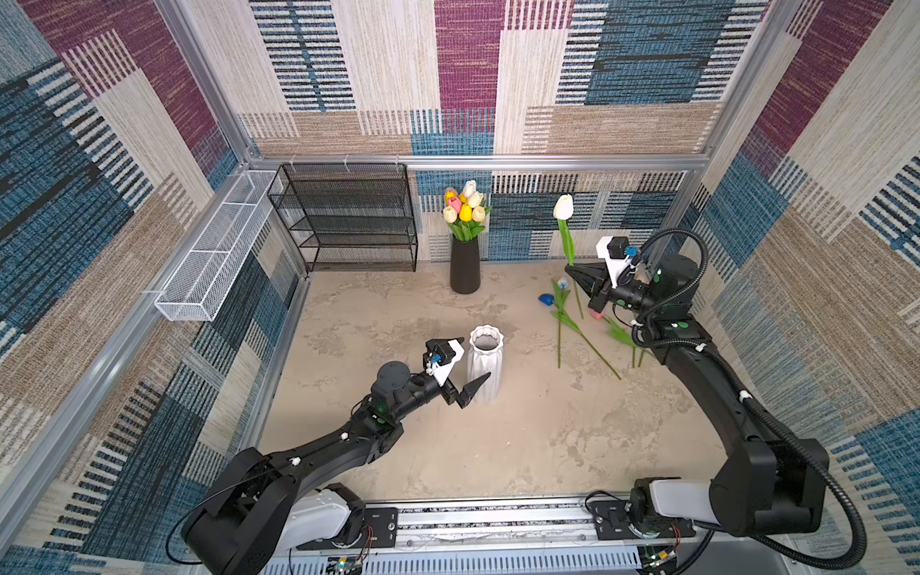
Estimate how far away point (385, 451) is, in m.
0.63
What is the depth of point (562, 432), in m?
0.88
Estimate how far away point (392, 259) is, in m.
1.26
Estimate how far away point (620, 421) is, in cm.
89.9
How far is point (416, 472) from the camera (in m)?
0.82
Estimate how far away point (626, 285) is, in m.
0.67
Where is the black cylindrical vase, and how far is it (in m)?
(465, 257), 1.080 m
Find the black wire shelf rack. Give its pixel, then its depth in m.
(375, 229), 1.172 m
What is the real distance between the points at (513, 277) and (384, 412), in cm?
67.9
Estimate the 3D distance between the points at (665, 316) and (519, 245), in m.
0.67
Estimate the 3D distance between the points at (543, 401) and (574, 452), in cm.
13.5
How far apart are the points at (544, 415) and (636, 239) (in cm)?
70.4
